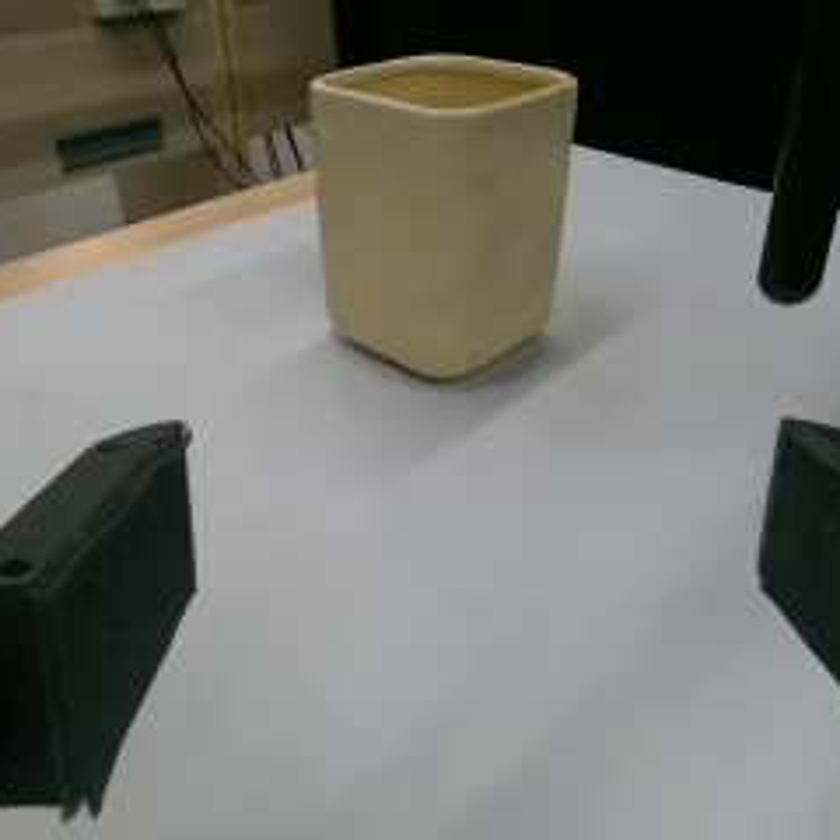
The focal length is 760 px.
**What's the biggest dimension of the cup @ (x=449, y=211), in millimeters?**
138 millimeters

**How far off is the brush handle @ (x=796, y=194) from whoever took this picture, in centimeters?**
19.1 centimeters

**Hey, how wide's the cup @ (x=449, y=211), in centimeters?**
9.6 centimeters

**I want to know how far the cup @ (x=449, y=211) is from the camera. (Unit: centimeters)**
26.5 centimeters

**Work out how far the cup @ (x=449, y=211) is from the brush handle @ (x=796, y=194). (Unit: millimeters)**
112 millimeters

